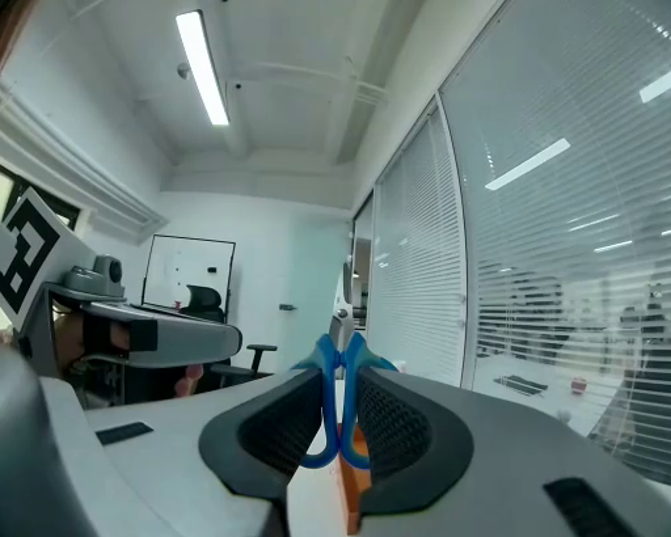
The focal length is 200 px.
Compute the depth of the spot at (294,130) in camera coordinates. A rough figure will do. 2.5 metres
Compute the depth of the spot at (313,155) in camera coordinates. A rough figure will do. 2.9 metres
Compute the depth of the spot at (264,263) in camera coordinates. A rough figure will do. 2.5 metres
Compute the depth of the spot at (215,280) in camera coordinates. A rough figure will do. 2.1 metres
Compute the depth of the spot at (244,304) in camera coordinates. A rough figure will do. 2.4 metres
